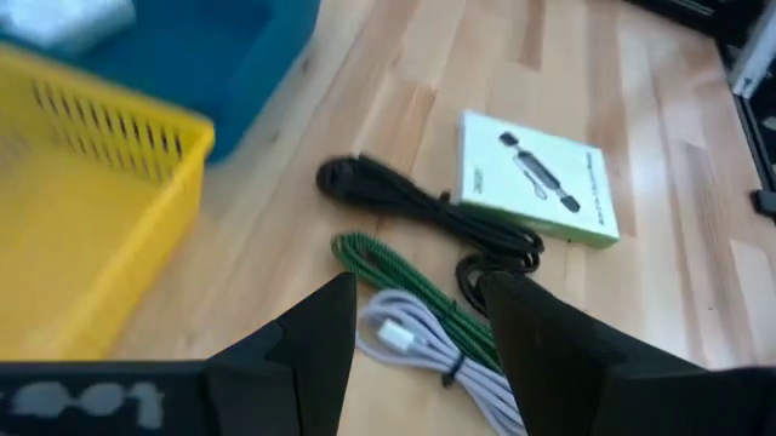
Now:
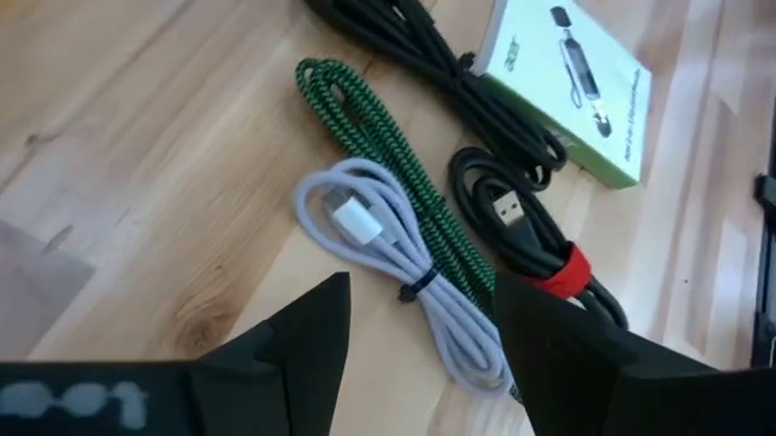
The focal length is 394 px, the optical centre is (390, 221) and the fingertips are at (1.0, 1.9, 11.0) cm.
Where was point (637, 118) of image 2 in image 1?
[600, 188]
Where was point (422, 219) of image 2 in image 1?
[443, 320]
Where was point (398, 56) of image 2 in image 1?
[395, 212]
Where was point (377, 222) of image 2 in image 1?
[410, 332]
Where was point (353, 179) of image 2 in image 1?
[385, 307]
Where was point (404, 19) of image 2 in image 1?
[392, 188]
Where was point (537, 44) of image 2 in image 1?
[496, 165]
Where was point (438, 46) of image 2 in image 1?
[420, 195]
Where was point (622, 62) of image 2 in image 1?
[572, 152]
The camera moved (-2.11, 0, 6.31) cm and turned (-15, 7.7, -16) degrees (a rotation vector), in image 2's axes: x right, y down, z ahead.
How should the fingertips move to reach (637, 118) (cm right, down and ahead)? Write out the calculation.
Match in image 1: (600, 188)
Lens distortion: small
Without the rotation = (600, 188) rotated by (15, -7.7, 16) degrees = (558, 138)
Shift in x = 558 − 637 = -79 px
Pixels from centre = 558 − 390 = 168 px
Depth = (focal length × move right − pixels from centre × move ahead) ÷ shift = (394 × (-2.11) − 168 × 6.31) ÷ (-79) = (-831.34 − 1060.08) ÷ (-79) = -1891.42 ÷ (-79) = 23.9 cm
Right of the camera ≈ 15.1 cm
Down from the camera ≈ -6.4 cm
Offset = (right, down, depth) − fingertips = (15.1, -6.4, 23.9) − (1.0, 1.9, 11.0) = (14.1, -8.3, 12.9) cm
Is that point where the fingertips would close? no
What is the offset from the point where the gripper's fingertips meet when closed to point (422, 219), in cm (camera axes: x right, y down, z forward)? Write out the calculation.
Match in image 1: (443, 320)
Lens distortion: small
Without the rotation = (443, 320) rotated by (15, -7.7, 16) degrees = (375, 219)
Shift in x = 375 − 422 = -47 px
Pixels from centre = 375 − 390 = -15 px
Depth = (focal length × move right − pixels from centre × move ahead) ÷ shift = (394 × (-2.11) − (-15) × 6.31) ÷ (-47) = (-831.34 − (-94.65)) ÷ (-47) = -736.69 ÷ (-47) = 15.7 cm
Right of the camera = (x − centre x) × depth ÷ focal length = (422 − 390) × 15.7 ÷ 394 = 1.3 cm
Down from the camera = (y − centre y) × depth ÷ focal length = (219 − 221) × 15.7 ÷ 394 = -0.1 cm
Offset = (right, down, depth) − fingertips = (1.3, -0.1, 15.7) − (1.0, 1.9, 11.0) = (0.3, -2.0, 4.7) cm
Is that point where the fingertips would close? no
